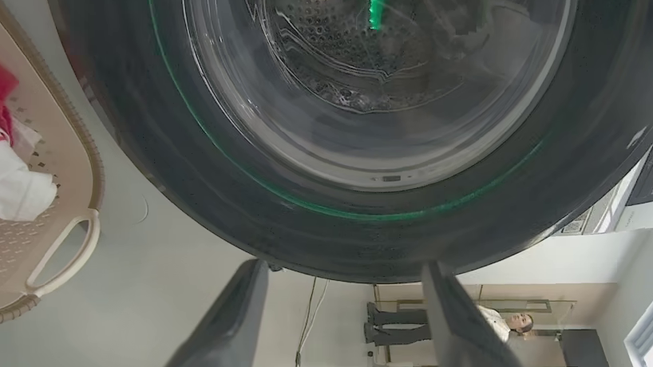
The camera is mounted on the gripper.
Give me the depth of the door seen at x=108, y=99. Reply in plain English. From the look of it, the door seen at x=108, y=99 is 34.4 cm from the camera.
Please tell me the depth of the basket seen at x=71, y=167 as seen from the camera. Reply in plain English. From the lens, the basket seen at x=71, y=167 is about 45.2 cm away.
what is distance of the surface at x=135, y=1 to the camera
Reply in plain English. Relative to the camera, the surface at x=135, y=1 sits at a depth of 33.1 cm.
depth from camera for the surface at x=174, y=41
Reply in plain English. In this image, the depth of the surface at x=174, y=41 is roughly 35.6 cm.
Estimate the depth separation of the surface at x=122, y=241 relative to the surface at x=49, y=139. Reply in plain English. In this image, the surface at x=122, y=241 is behind the surface at x=49, y=139 by roughly 16.6 cm.
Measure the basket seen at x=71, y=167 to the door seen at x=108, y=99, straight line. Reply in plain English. The distance of the basket seen at x=71, y=167 from the door seen at x=108, y=99 is about 15.8 cm.
